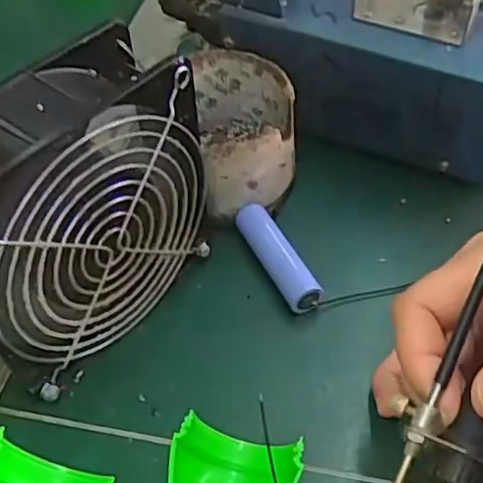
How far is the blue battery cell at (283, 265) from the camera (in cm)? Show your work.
Edge pixels: (245, 206), (312, 309)
Physical size ≈ 6.4 cm
Size in the image = √((312 − 245)² + (309 − 206)²) = 123 px
Focal length ≈ 640 px
Distance = focal length × physical size / size in the image = 640 × 6.4 / 123 = 33.3 cm
